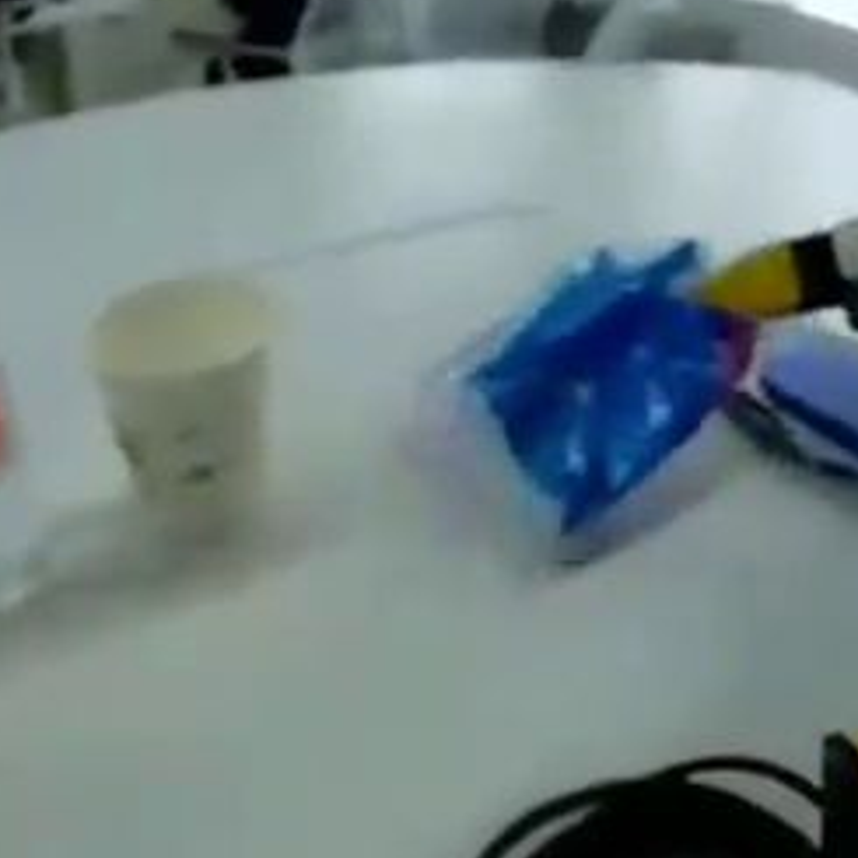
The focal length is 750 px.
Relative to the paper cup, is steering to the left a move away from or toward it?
toward
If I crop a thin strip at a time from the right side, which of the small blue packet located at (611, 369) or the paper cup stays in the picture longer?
the paper cup
